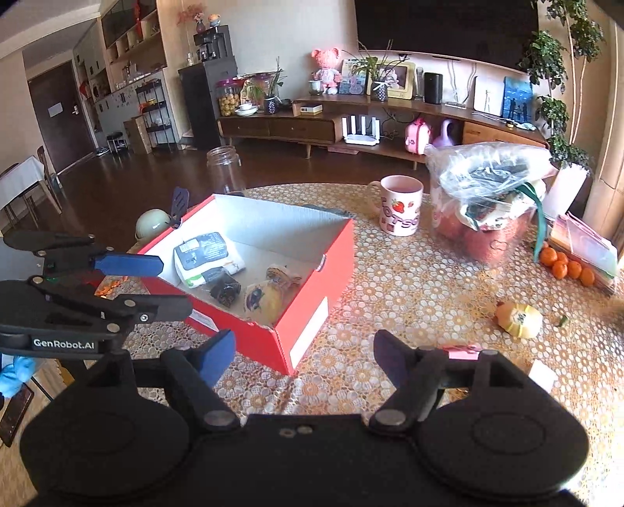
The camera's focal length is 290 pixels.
> Quick one: depth of the spot at pixel (262, 245)?
0.53 m
> Distance from the spot at pixel (92, 171) to the spot at pixel (437, 236)?
4.39 m
> Along the viewing direction, how far away is the spot at pixel (333, 115)?
1.79 m
